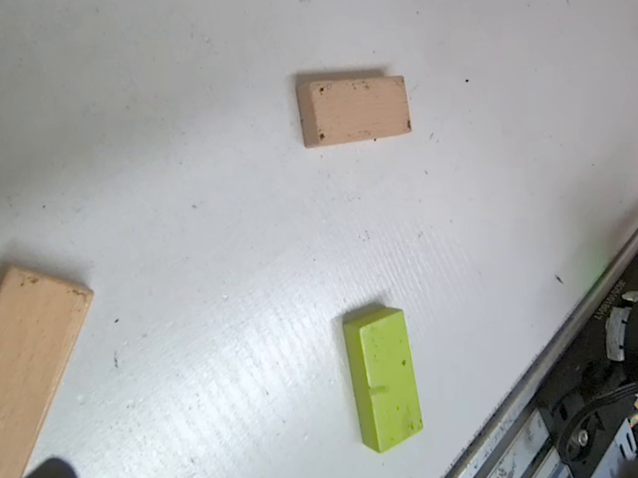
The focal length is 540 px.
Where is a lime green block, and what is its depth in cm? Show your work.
Pixel: (377, 332)
Endpoints: (372, 313), (395, 445)
Apparent size = sqrt((395 - 372)^2 + (445 - 313)^2) = 134 px
Real size ≈ 6.2 cm
Depth = focal length * real size / apparent size = 540 * 6.2 / 134 = 25.0 cm
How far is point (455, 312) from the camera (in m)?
0.309
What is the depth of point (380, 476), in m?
0.274
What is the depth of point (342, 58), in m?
0.278
